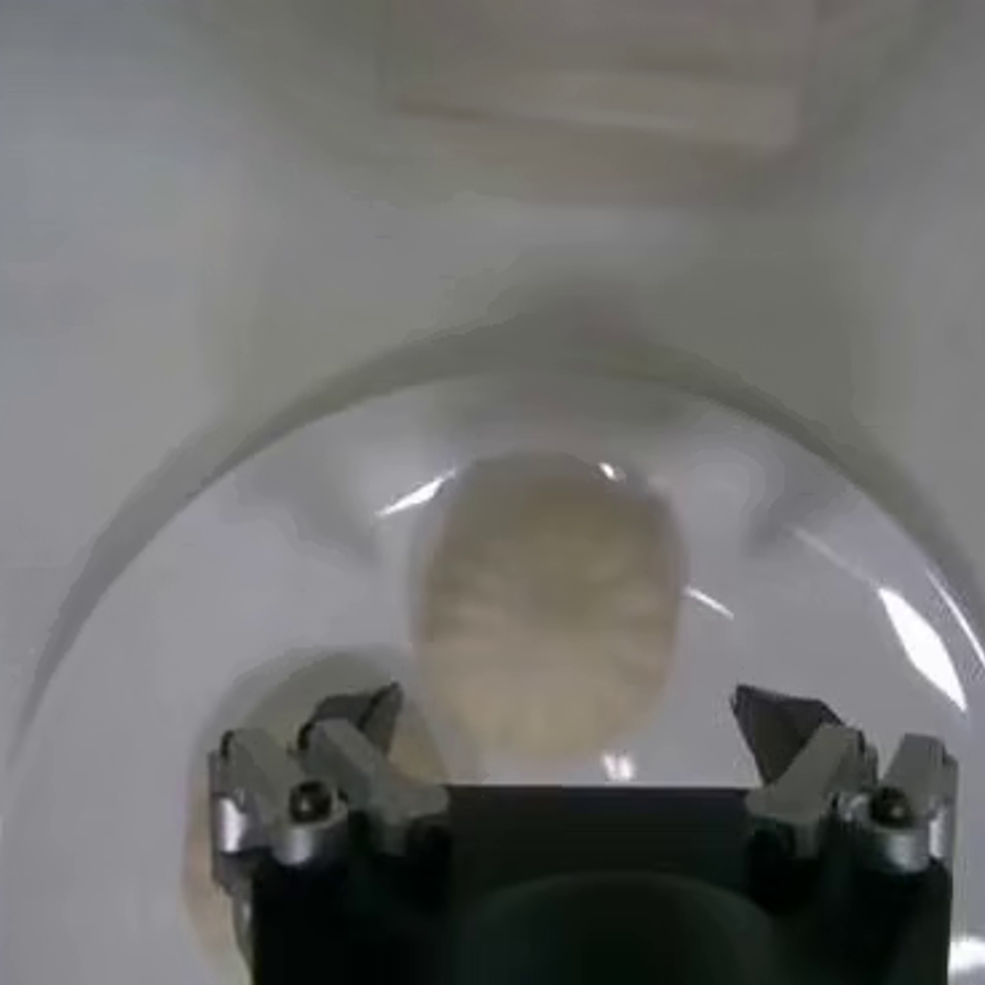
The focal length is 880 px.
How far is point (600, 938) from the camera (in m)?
0.12
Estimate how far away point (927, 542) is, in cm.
29.1
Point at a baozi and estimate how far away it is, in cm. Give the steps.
Pixel: (547, 603)
Edges: (524, 759), (575, 458)
Size in the image = sqrt((575 - 524)**2 + (759 - 458)**2) = 305 px
Real size ~ 9.4 cm
Depth = focal length * real size / size in the image = 880 * 9.4 / 305 = 27.1 cm
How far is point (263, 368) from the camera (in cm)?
27.6
